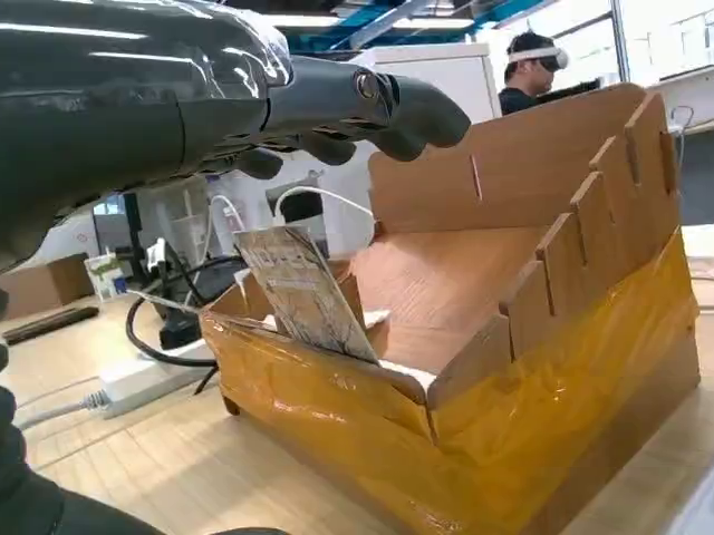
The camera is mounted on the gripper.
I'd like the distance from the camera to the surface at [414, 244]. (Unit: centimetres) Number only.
29.6

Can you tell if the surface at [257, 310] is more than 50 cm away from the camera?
No

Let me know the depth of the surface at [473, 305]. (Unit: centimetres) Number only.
21.6

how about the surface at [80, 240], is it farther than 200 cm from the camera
No

